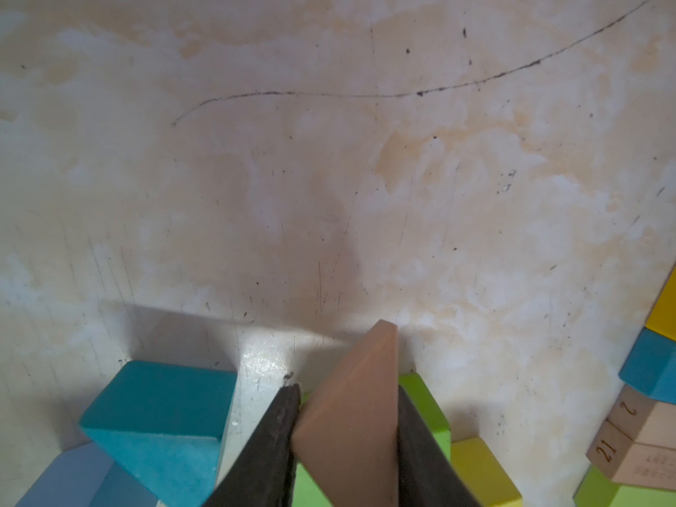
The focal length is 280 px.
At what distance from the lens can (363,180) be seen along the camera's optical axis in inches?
4.25

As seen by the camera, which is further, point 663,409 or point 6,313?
point 663,409

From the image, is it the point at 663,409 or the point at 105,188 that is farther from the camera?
the point at 663,409

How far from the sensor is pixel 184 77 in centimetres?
8.9

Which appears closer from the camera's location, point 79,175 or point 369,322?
point 79,175

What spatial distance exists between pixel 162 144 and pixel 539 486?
0.829ft

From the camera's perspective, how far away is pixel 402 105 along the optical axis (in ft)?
0.340

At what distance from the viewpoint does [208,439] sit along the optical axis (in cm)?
9.1

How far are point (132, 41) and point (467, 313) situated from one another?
0.517 feet

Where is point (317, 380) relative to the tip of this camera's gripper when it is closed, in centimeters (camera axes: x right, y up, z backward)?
(-0.9, -0.5, -3.0)

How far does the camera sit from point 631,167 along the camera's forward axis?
0.128m

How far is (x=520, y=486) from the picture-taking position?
0.168 meters

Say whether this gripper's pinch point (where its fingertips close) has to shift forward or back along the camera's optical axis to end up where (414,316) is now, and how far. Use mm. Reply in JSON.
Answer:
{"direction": "forward", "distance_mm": 30}

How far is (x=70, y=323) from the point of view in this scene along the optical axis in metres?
0.103

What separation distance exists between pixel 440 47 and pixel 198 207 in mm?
103

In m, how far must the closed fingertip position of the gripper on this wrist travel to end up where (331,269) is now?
0.045

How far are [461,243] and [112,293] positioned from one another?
138 mm

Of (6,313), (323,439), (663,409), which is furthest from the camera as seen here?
(663,409)

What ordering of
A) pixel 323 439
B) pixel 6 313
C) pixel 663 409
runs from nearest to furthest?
pixel 323 439 → pixel 6 313 → pixel 663 409

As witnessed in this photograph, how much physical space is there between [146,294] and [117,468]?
0.059m

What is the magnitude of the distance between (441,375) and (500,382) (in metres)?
0.034

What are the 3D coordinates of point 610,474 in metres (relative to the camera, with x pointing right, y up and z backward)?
(0.149, -0.113, -0.159)

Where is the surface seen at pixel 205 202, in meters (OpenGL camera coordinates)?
(-0.047, 0.017, -0.100)

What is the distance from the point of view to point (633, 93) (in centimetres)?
11.9

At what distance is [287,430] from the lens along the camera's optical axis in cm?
7.9

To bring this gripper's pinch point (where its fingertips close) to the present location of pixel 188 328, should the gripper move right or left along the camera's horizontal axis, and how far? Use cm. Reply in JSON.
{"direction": "left", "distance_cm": 5.8}

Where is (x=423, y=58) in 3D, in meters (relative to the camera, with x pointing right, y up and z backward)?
(0.031, 0.067, -0.101)
